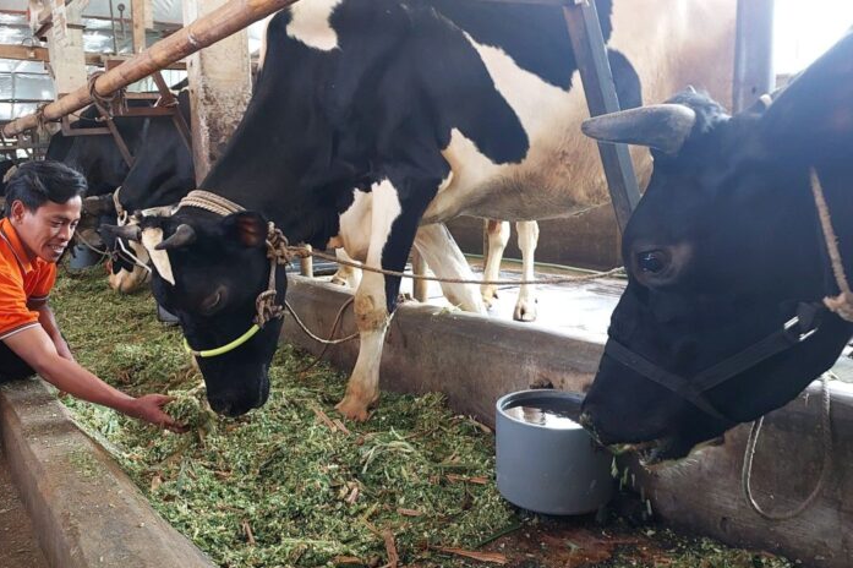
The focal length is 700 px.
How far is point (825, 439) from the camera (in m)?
1.837
